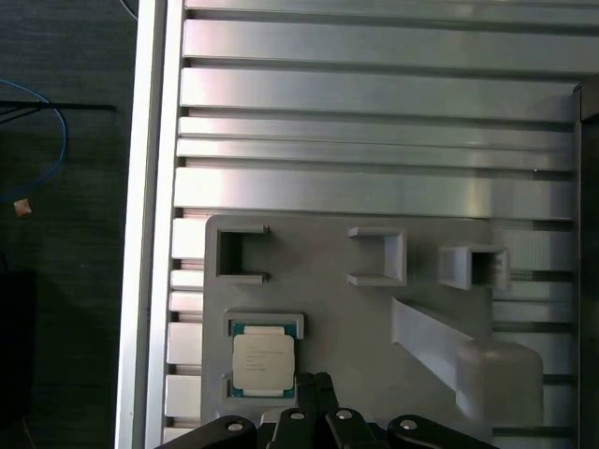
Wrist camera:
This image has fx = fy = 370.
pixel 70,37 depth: 115.0 centimetres
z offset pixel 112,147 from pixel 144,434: 85.7 centimetres
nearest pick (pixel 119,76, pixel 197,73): Pixel 197,73
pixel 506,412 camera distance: 13.7 centimetres
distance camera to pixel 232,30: 29.1 centimetres
